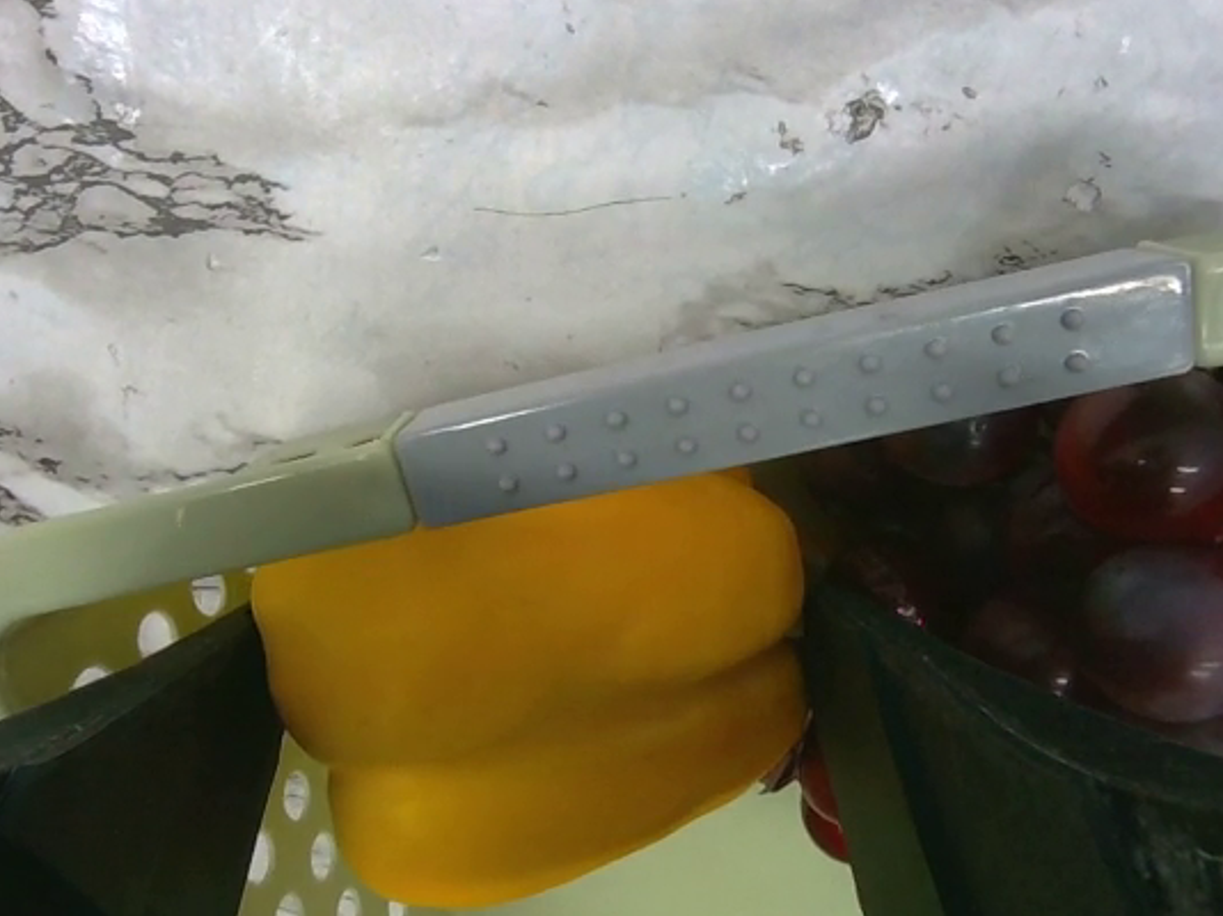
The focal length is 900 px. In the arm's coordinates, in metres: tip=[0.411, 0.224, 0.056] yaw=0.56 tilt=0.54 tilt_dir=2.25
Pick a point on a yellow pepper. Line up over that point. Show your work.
Yellow pepper: pixel (532, 690)
Where the gripper would land: (553, 609)
Error right in the picture ≈ 0.001 m
Error up in the picture ≈ 0.004 m
Picture right, in the arm's axes = (cos(yaw), sin(yaw)) = (cos(0.56), sin(0.56)) = (0.847, 0.531)
Picture up, in the arm's axes = (-sin(yaw), cos(yaw)) = (-0.531, 0.847)
Move = error right × picture right + error up × picture up = 0.001 × (0.847, 0.531) + 0.004 × (-0.531, 0.847) = (-0.001, 0.004) m
Target = tip + move = (0.411, 0.224) + (-0.001, 0.004) = (0.410, 0.228) m
Length of the move = √((-0.001)² + 0.004²) = 0.004 m
Lined up before moving (within 0.02 m)? 0.004 < 0.02, so yes
